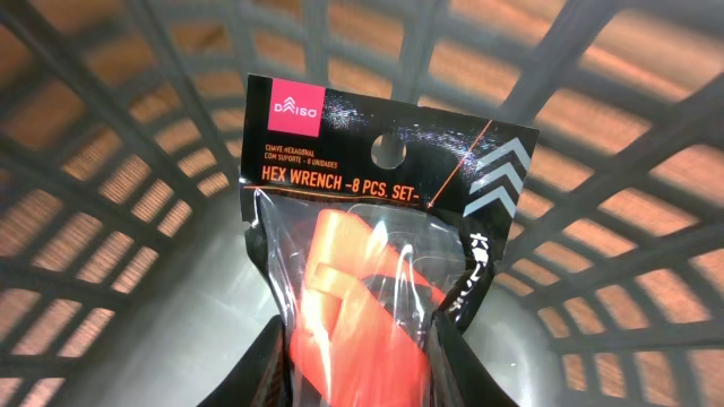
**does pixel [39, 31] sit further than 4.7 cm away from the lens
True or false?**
true

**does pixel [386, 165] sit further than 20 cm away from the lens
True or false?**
false

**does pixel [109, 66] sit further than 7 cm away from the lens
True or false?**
true

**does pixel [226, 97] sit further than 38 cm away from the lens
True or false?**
false

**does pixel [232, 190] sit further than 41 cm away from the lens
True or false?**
false

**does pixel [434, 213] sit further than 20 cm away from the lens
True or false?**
false

